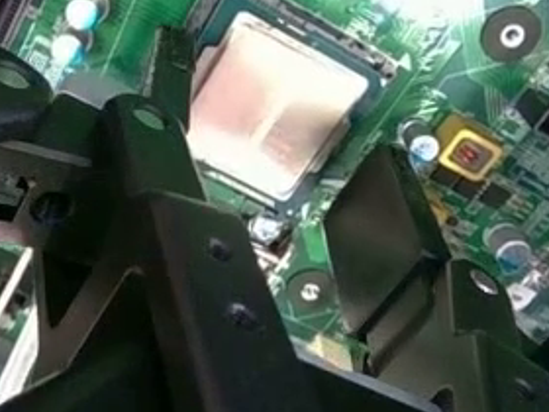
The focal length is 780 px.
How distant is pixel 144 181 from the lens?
9.6 centimetres

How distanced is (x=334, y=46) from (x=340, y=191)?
3.0 cm

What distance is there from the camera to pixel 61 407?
0.223ft

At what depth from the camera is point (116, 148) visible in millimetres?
103

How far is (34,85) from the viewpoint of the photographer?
105mm

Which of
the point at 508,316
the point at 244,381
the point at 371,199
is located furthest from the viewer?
the point at 371,199

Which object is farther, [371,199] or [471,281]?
[371,199]

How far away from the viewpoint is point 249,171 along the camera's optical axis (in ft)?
0.55

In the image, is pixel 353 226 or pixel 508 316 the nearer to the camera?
pixel 508 316

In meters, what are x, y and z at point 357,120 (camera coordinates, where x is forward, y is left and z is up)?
(0.166, -0.017, 0.018)

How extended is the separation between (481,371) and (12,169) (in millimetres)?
65

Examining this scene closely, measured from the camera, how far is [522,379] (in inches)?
3.93

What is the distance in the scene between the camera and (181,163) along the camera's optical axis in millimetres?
105

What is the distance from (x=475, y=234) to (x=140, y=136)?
10.6cm

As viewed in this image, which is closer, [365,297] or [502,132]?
[365,297]

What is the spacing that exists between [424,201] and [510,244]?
51 mm

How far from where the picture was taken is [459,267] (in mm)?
122

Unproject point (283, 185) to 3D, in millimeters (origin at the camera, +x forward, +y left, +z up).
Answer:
(169, -2, 5)

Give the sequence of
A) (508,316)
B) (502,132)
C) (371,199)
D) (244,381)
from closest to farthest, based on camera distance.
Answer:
(244,381)
(508,316)
(371,199)
(502,132)

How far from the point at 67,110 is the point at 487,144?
0.300ft

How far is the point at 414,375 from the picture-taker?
112 millimetres

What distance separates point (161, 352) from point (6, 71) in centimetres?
4.9

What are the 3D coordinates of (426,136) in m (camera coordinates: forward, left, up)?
(0.165, -0.032, 0.015)
